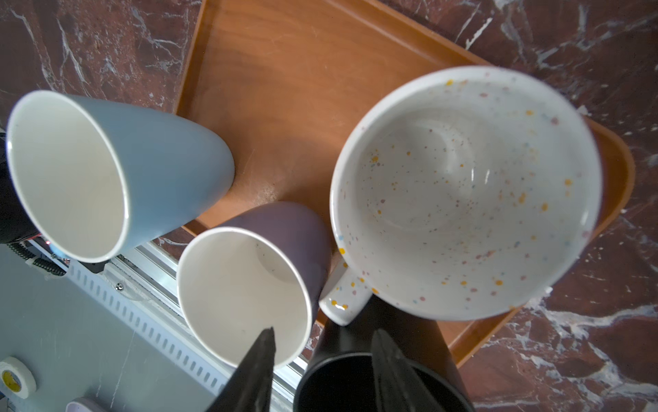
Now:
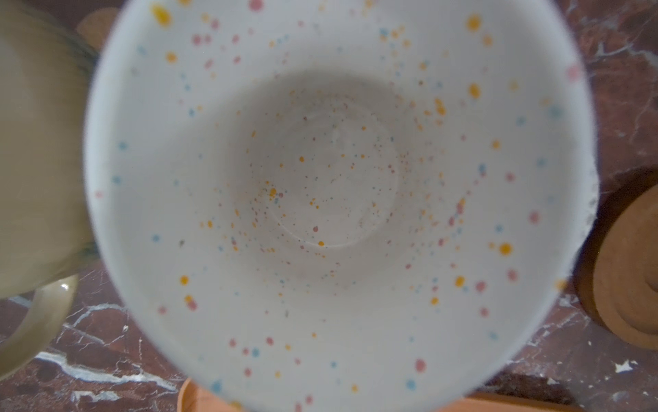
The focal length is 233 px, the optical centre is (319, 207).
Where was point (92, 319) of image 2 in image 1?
out of view
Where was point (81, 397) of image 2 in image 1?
out of view
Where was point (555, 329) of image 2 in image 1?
[623, 32]
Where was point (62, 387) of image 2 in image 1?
out of view
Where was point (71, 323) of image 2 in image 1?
out of view
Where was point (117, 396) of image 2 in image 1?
out of view
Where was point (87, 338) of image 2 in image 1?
out of view
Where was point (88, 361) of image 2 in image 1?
out of view
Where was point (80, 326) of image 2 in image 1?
out of view
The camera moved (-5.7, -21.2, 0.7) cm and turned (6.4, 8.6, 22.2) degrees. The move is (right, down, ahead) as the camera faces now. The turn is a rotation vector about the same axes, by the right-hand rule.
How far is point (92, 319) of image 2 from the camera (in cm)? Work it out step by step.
Same point in image 1: out of view, so can't triangulate
Estimated depth ≈ 16.5 cm
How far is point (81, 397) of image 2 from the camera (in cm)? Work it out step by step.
Same point in image 1: out of view, so can't triangulate
Estimated depth ≈ 17.7 cm
